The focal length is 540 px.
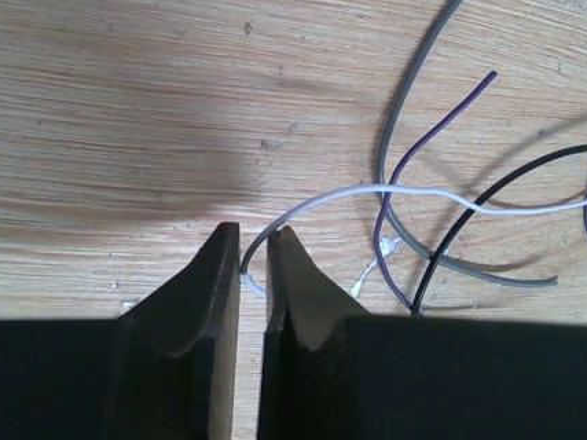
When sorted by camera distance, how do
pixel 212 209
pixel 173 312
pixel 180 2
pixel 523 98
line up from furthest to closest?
pixel 523 98 > pixel 212 209 > pixel 180 2 > pixel 173 312

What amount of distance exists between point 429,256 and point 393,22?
83 millimetres

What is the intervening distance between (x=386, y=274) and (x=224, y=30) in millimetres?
101

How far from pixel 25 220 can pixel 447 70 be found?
0.437 ft

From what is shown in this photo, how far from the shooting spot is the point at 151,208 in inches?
5.93

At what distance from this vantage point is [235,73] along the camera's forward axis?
144mm

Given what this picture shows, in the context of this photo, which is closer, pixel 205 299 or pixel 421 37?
pixel 205 299

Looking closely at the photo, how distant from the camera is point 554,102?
0.192 metres

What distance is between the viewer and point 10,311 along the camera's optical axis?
14.7 centimetres

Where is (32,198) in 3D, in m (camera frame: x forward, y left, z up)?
(0.136, 0.069, 0.006)

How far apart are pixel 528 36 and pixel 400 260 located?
86 millimetres

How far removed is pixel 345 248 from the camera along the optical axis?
7.19 inches

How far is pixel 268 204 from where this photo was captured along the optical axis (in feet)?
0.540

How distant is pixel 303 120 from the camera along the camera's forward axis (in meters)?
0.158

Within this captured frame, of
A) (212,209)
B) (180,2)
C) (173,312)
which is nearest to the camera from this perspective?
(173,312)

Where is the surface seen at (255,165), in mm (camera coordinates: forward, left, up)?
(158, 12, 16)

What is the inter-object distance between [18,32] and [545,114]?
17.1 centimetres

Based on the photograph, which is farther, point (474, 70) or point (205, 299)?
point (474, 70)

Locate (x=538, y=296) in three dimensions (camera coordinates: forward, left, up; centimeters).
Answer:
(23.1, -10.0, -3.1)

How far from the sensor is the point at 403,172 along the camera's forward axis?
17.9 cm

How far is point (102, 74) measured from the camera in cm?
13.1

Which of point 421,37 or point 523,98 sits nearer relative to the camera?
point 421,37
